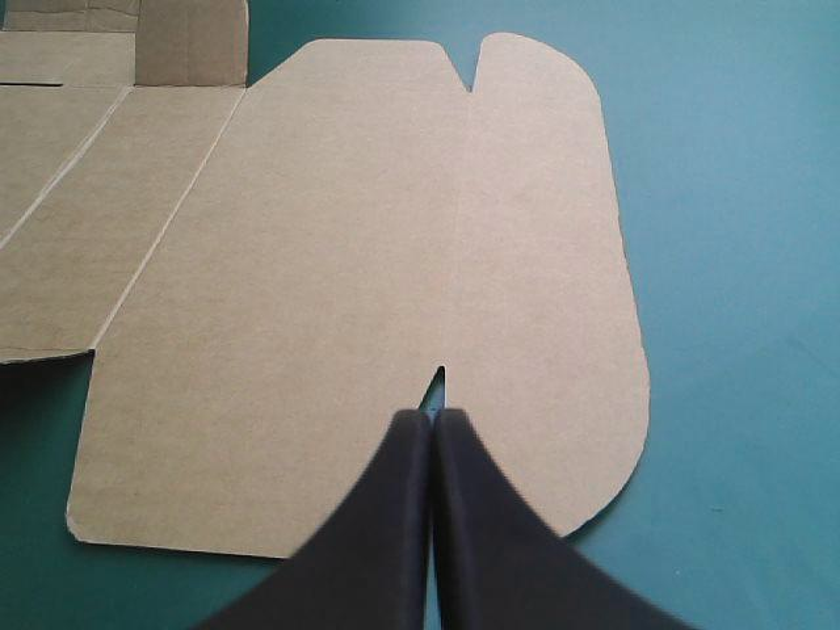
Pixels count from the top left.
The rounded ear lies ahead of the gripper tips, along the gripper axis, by 0.233 metres.
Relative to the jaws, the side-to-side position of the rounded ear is 0.071 metres to the right.
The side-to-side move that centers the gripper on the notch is 0.008 metres to the right.
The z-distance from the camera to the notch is 0.307 metres.
